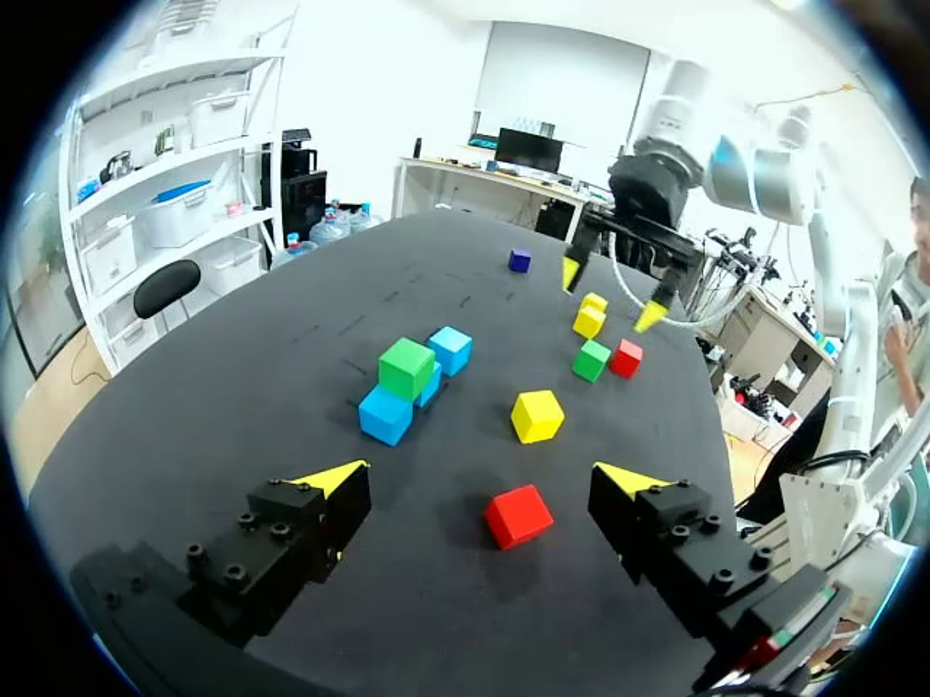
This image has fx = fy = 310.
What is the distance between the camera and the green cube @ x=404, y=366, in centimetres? Looks like 20.7 cm.
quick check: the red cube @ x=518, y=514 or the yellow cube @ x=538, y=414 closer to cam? The red cube sits closer.
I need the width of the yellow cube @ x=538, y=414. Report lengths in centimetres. Approximately 4.2 cm.
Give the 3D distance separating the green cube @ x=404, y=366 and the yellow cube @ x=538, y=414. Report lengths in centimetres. About 10.7 cm, straight-line.
